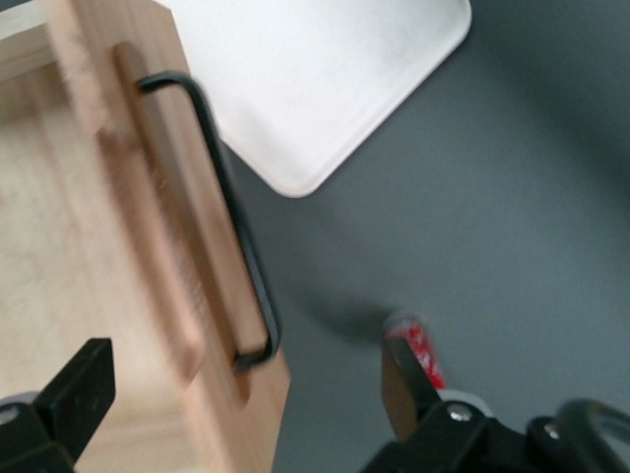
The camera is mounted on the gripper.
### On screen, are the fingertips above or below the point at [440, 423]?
Above

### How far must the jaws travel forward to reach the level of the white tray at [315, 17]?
33.6 cm

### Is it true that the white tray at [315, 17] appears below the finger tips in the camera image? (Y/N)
N

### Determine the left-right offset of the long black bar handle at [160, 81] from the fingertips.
Left 4.8 cm

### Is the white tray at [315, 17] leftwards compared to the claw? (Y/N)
N

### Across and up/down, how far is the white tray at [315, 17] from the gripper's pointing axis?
Right 5.2 cm, up 18.7 cm

